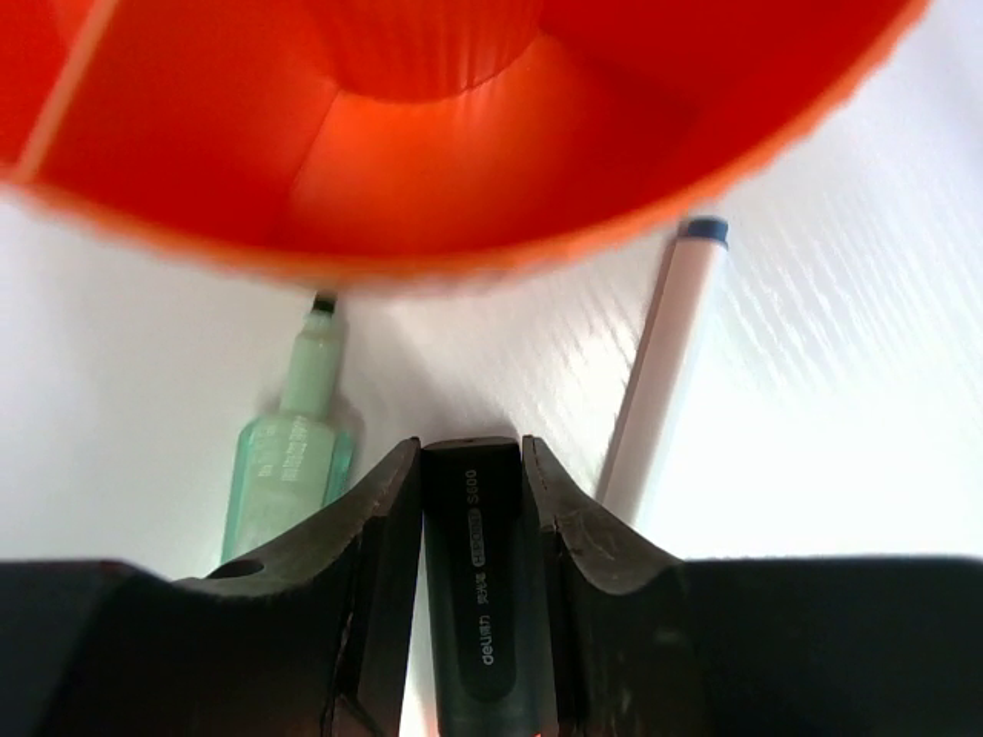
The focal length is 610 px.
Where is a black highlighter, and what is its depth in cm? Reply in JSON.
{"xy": [489, 625], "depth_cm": 13.9}
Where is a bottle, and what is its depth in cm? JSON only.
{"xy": [292, 453], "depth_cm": 14.2}
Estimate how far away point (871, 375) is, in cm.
16.6
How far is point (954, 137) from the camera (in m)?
0.165
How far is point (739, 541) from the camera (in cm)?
16.5
